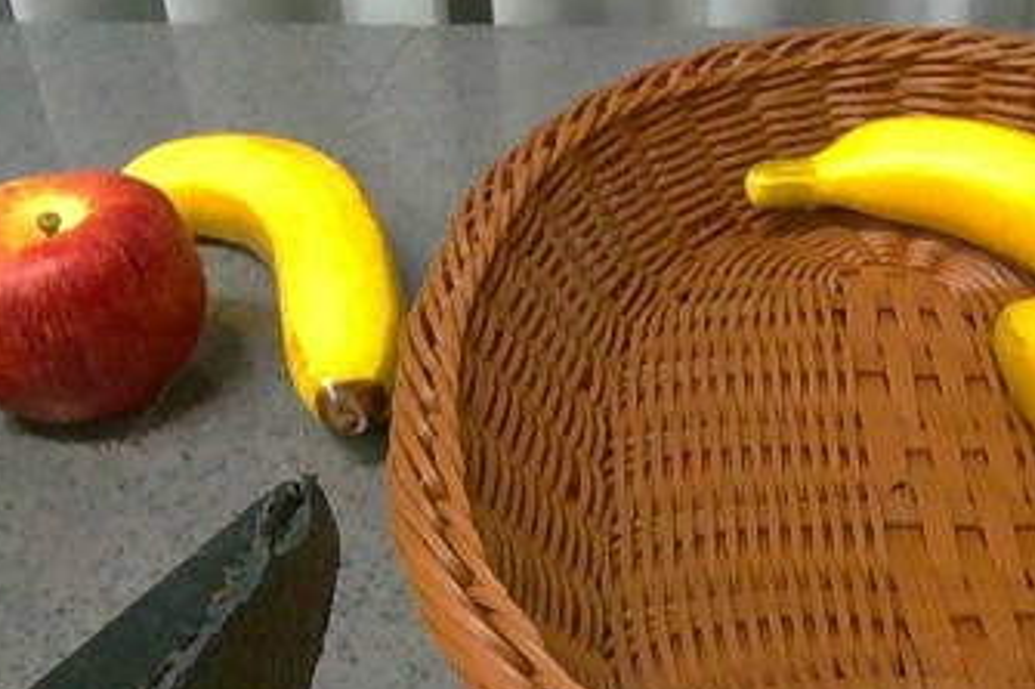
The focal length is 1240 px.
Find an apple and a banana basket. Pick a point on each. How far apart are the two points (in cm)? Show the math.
Apple: at (63, 276), depth ≈ 32.8 cm
Banana basket: at (749, 560), depth ≈ 29.3 cm
Difference across the image ≈ 19.4 cm
Depth difference = 32.8 - 29.3 = 3.5 cm
Total distance = √(difference across the image² + depth difference²) = √(19.4² + 3.5²) = 19.7 cm
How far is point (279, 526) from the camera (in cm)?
9.1
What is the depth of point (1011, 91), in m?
0.425
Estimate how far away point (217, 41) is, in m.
0.622
